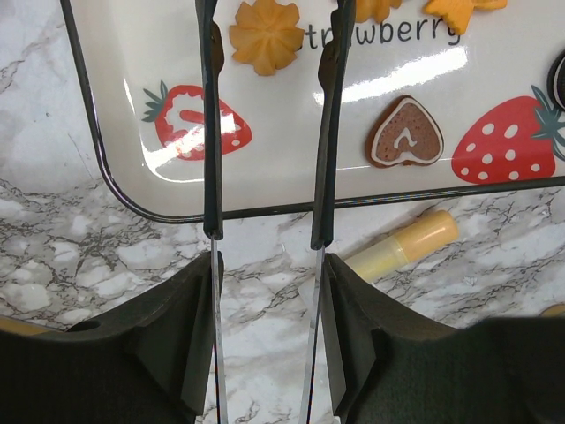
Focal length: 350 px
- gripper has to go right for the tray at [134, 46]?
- no
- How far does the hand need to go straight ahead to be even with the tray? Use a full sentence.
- The approach-axis offset between the TCP and the tray is 127mm.
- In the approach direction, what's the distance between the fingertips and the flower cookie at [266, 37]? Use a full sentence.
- To be level with the flower cookie at [266, 37], the gripper must still advance 129mm.
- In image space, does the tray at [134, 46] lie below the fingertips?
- No.
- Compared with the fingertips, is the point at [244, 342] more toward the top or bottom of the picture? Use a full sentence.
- The point at [244, 342] is closer to the bottom edge than the fingertips.
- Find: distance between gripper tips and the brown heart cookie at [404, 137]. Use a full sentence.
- The brown heart cookie at [404, 137] is located 128mm from the end effector's fingertips.
